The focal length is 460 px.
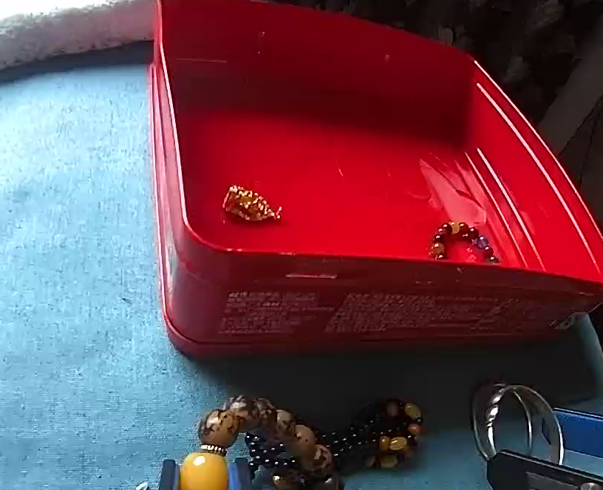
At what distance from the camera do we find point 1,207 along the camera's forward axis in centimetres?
19.5

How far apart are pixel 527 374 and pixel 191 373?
0.19 metres

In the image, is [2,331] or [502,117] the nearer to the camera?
[2,331]

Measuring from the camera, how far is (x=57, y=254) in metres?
0.19

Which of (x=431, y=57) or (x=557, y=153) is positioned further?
(x=557, y=153)

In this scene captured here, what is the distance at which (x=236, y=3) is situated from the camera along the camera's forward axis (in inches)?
10.89

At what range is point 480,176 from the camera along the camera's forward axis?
1.130 feet

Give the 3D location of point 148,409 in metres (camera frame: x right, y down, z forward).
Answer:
(-0.058, 0.062, 0.156)

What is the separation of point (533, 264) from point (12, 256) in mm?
317

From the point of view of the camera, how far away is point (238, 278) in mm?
139

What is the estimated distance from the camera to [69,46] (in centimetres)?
29.2

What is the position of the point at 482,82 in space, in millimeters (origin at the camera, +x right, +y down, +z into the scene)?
(151, -138, 335)

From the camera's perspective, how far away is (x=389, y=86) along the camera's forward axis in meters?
0.36

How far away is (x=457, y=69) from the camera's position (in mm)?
347

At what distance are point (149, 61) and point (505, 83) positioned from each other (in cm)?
102.6

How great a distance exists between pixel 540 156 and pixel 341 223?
0.532 feet

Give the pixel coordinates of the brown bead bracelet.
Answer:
(281,430)

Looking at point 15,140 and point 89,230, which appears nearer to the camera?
point 89,230
